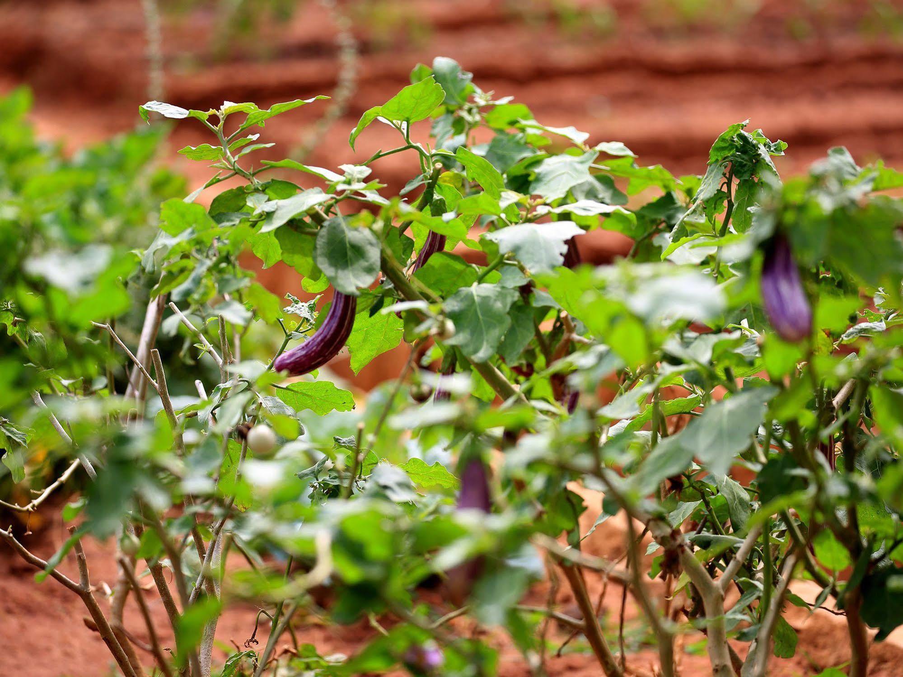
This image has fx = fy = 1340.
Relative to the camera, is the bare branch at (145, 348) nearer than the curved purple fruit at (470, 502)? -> No
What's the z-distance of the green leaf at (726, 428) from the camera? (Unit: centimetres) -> Roughly 126.7 centimetres from the viewpoint.
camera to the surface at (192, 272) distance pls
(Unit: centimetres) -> That's 140.4 centimetres.
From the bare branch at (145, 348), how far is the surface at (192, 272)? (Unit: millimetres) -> Estimated: 639 millimetres.
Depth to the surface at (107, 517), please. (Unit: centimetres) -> Close to 113.0 centimetres.
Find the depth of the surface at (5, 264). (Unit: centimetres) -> It's roughly 123.6 centimetres from the lens.
